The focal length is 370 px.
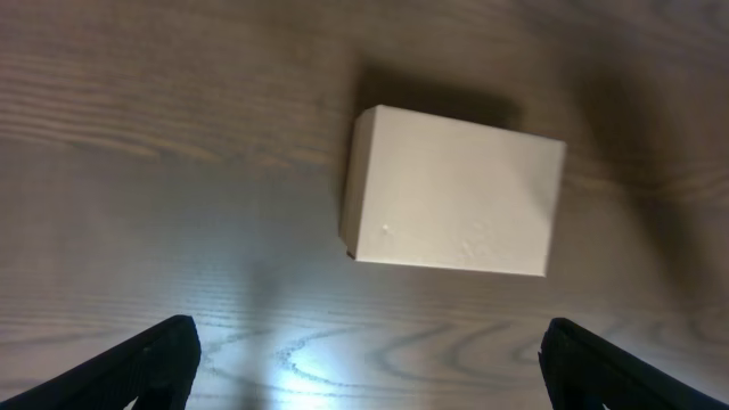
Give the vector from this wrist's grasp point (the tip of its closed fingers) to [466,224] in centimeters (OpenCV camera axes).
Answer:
(9.2, -1.6, 24.5)

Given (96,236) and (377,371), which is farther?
(377,371)

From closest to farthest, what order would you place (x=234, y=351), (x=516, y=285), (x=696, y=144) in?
(x=234, y=351), (x=516, y=285), (x=696, y=144)

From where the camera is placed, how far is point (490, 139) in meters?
0.339

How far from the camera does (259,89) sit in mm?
384

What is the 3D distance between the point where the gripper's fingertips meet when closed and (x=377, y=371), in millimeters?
391

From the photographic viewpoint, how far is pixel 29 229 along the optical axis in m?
0.348

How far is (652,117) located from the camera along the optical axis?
50.7 centimetres

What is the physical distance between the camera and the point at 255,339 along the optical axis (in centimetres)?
40.9

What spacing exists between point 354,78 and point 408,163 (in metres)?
0.143

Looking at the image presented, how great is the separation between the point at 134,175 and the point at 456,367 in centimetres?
43.2

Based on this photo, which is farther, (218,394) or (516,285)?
(516,285)

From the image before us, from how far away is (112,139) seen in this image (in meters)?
0.357

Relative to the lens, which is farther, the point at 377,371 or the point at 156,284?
the point at 377,371

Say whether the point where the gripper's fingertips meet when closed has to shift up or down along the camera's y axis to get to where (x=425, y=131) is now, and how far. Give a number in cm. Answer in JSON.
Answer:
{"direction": "up", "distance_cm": 9.8}

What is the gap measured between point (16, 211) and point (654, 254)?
77.4cm

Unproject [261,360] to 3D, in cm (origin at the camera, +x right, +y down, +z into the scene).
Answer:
(-11.8, 17.3, 41.2)

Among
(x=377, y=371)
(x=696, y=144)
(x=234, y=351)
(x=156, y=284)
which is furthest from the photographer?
(x=696, y=144)

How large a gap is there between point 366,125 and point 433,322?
0.855 feet

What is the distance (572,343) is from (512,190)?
286mm

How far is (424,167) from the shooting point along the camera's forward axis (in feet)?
1.067

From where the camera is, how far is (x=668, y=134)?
0.516 m

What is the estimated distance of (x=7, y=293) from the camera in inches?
13.73

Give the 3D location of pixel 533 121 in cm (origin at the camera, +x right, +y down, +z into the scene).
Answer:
(21.0, -10.6, 46.4)

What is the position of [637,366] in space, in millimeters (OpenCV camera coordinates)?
(50, 30, 68)

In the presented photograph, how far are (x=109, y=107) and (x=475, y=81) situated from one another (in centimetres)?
39.1

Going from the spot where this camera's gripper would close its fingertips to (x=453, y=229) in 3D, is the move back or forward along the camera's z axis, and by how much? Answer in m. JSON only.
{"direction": "forward", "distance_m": 0.242}
